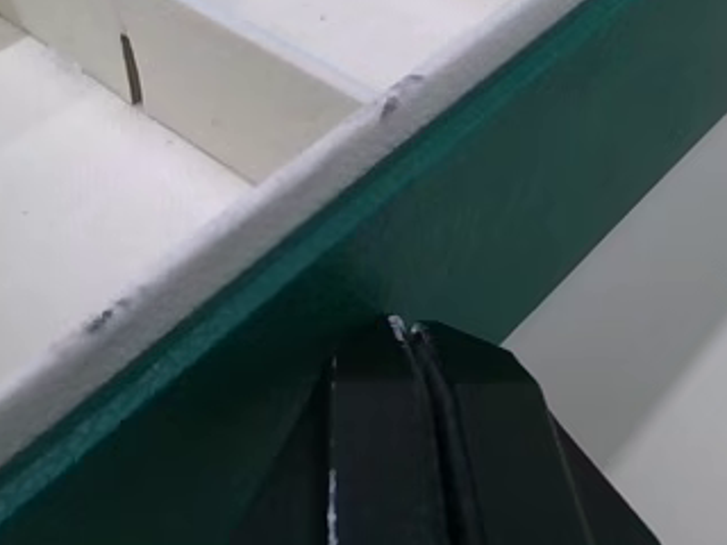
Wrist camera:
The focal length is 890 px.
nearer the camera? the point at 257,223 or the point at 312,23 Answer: The nearer one is the point at 257,223.
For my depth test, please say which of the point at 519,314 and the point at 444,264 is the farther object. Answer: the point at 519,314
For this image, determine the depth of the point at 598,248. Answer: Its depth is about 6 inches.
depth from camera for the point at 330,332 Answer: About 4 inches.
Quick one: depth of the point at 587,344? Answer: I'd estimate 6 inches.
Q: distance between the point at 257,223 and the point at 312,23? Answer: Roughly 5 inches.
